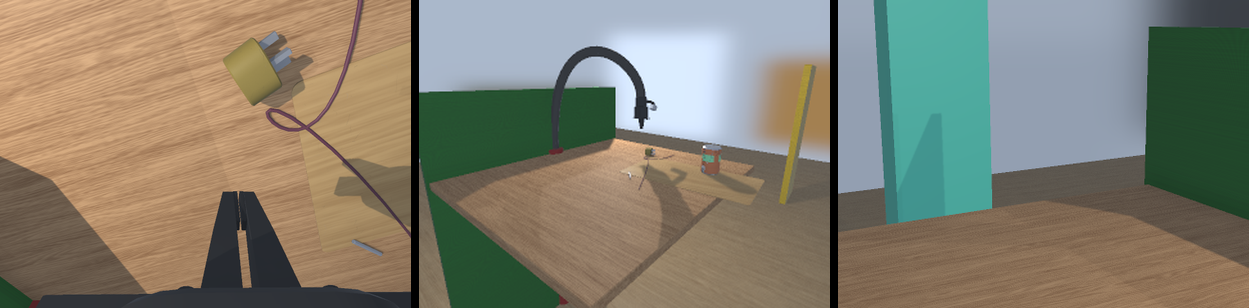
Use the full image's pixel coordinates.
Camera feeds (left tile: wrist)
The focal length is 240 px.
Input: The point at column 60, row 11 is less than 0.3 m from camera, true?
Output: Yes
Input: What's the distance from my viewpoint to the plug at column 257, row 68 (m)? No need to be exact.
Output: 0.17 m
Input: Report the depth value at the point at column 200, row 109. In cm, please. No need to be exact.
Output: 23 cm
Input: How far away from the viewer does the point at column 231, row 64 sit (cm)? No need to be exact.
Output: 18 cm
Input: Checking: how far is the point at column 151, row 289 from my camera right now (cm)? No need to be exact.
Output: 38 cm
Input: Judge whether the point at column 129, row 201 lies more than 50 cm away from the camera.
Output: No
